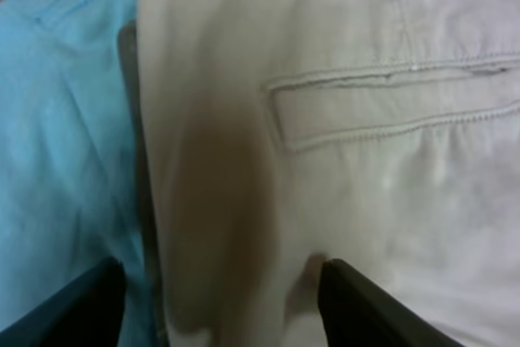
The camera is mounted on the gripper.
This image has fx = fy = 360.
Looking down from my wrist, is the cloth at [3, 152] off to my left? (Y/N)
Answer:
Y
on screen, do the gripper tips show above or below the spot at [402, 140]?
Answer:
below
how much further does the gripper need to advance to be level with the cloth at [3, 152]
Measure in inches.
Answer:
1.5 in
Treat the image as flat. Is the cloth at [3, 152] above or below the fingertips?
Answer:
above
